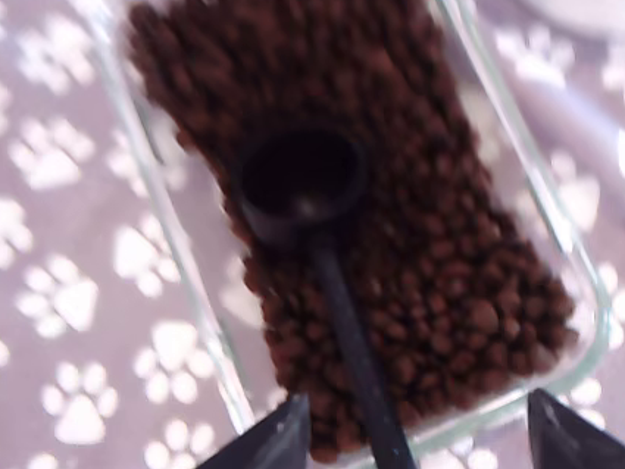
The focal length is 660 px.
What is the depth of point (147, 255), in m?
0.280
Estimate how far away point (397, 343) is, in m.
0.219
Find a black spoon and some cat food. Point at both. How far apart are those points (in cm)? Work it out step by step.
Black spoon: pixel (300, 181), depth ≈ 24.1 cm
Cat food: pixel (413, 262), depth ≈ 23.6 cm
Difference in the image plane ≈ 5.0 cm
Depth difference = 24.1 − 23.6 = 0.5 cm
Total distance = √(difference in the image plane² + depth difference²) = √(5.0² + 0.5²) = 5.0 cm
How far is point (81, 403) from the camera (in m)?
0.273
